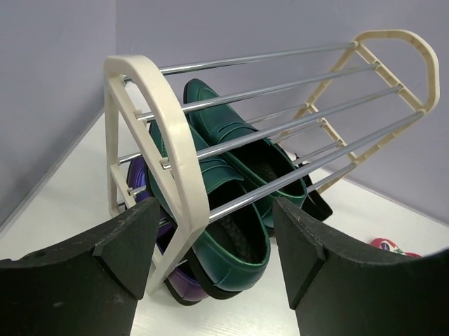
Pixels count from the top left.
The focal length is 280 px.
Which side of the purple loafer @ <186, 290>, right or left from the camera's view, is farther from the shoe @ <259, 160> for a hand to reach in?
left
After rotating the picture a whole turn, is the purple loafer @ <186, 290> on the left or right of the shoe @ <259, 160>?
left
